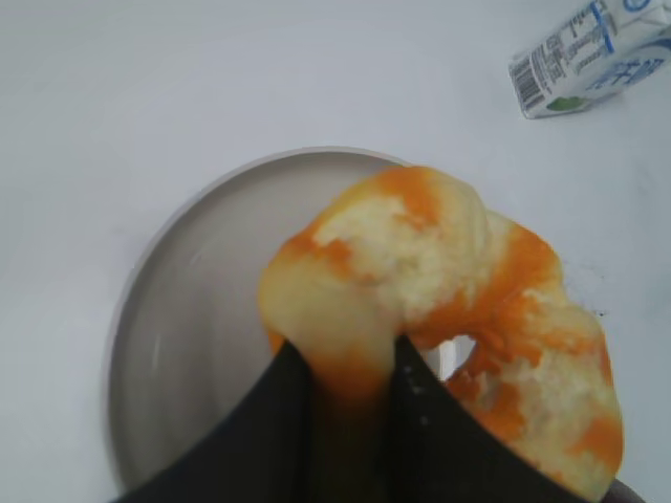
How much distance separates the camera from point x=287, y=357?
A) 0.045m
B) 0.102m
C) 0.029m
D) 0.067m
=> B
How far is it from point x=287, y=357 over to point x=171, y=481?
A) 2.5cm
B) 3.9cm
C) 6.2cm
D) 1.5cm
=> B
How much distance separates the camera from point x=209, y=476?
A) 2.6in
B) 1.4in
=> A
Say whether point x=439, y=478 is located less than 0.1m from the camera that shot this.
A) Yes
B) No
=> A
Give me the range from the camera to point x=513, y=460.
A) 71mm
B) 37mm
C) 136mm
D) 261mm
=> A
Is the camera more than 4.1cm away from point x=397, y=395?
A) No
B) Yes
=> B
